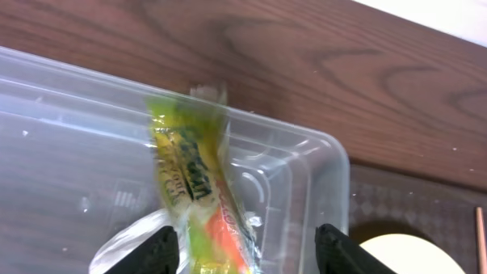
Ignoring left-right and up-down, how far ahead of the fingers along the gripper's axis is the green-and-orange snack wrapper at (x=187, y=124)? Answer in cm.
About 7.6 centimetres.
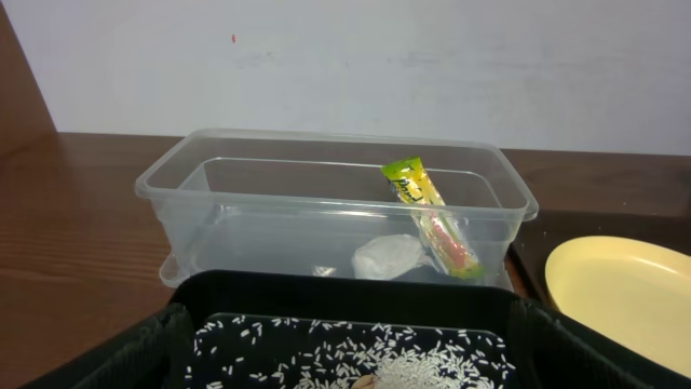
Ignoring left-right and up-down, how far ahead of the fingers along the gripper's axis is the yellow plate at (x=618, y=277)? Answer in cm.
About 19.6 centimetres.
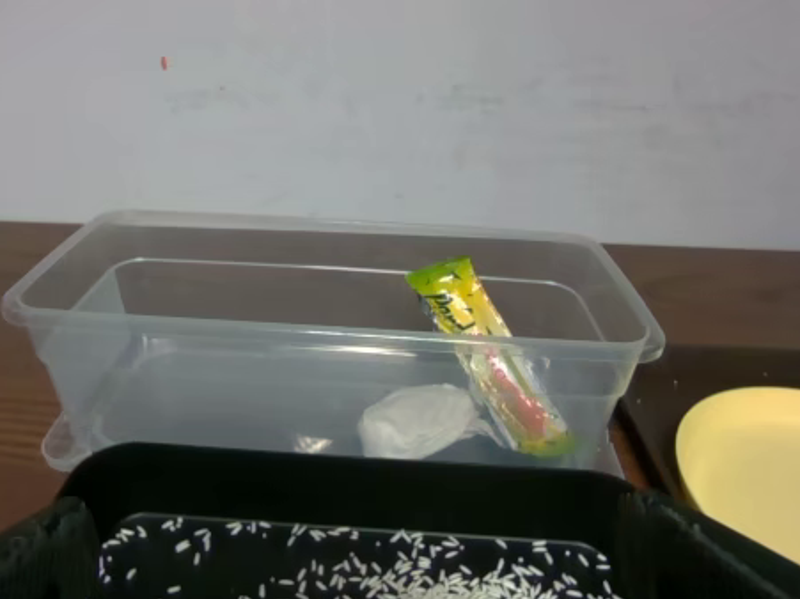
Ignoring left-right and up-down, how far ahead of the fingers along the gripper's axis is the green-and-orange snack wrapper at (x=447, y=284)? Answer in cm.
About 24.5 centimetres.
